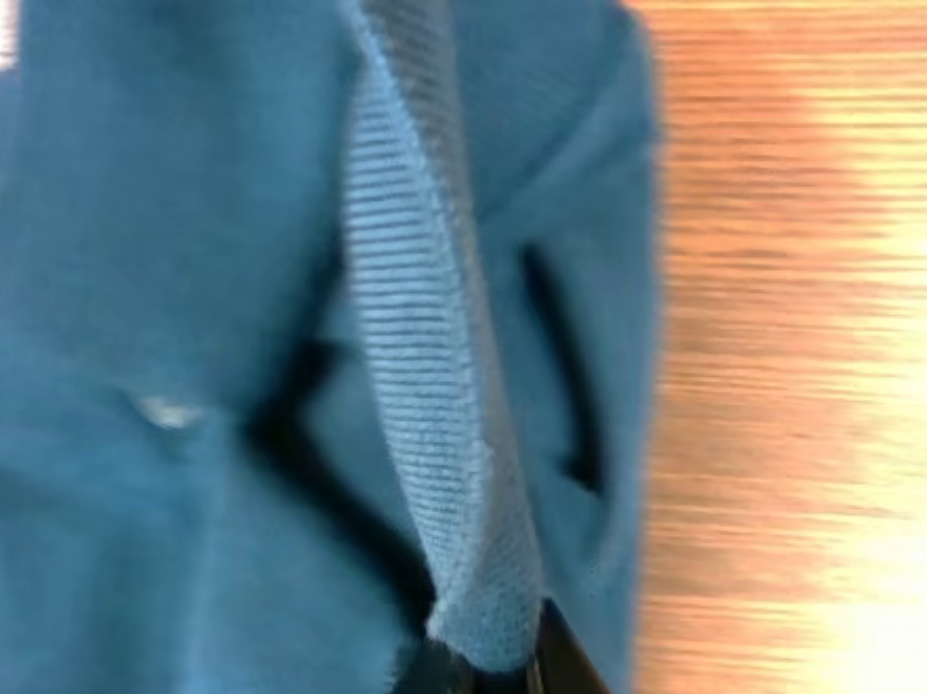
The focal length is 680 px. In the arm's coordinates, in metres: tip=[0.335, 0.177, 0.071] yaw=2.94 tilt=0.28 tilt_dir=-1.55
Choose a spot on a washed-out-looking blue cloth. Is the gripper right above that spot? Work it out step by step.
Washed-out-looking blue cloth: at (227, 231)
Where the gripper would land: (531, 468)
Gap right in the picture ≈ -0.073 m
Gap up in the picture ≈ 0.058 m
Picture right, in the arm's axes = (cos(yaw), sin(yaw)) = (cos(2.94), sin(2.94)) = (-0.980, 0.200)
Picture up, in the arm's axes = (-sin(yaw), cos(yaw)) = (-0.200, -0.980)
Move = gap right × picture right + gap up × picture up = -0.073 × (-0.980, 0.200) + 0.058 × (-0.200, -0.980) = (0.060, -0.071) m
Goal = tip + move = (0.335, 0.177) + (0.060, -0.071) = (0.395, 0.106) m
Distance to move = √(0.060² + (-0.071)²) = 0.093 m
Lined up (within 0.02 m)? 0.093 ≥ 0.02, so no
